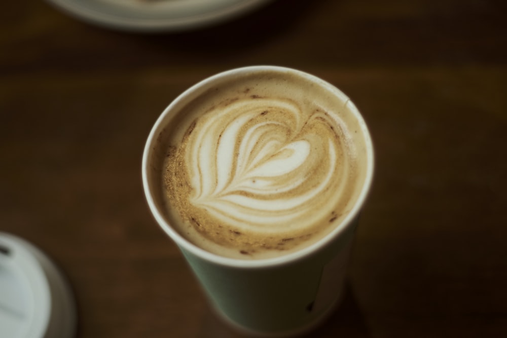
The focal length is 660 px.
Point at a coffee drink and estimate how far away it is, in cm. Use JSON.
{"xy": [262, 163], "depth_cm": 27.2}
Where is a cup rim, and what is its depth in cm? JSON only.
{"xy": [271, 260], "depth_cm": 23.5}
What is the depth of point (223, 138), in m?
0.278
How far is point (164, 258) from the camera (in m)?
0.349
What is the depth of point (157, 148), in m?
0.272
